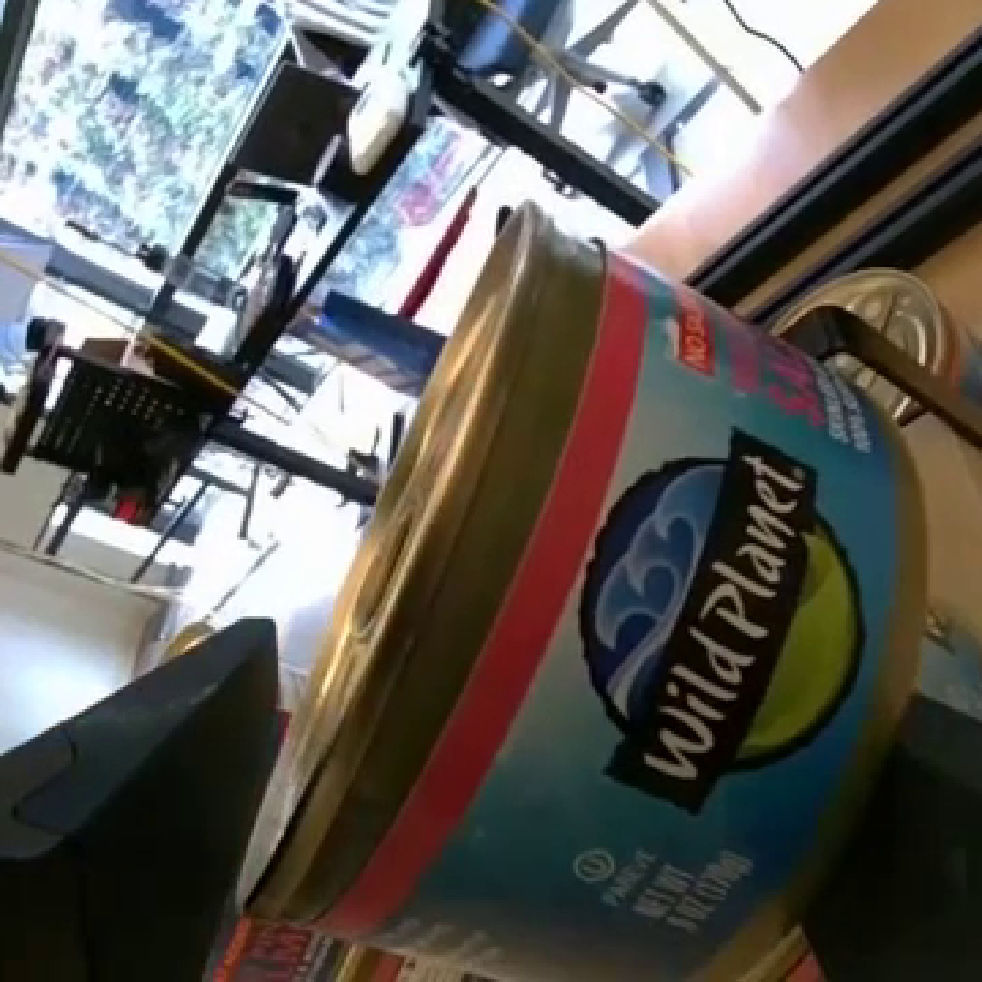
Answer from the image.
Input: how much sideways and how much vertical for the gripper to target the can at 639,642
Output: 7 millimeters right; 20 millimeters up
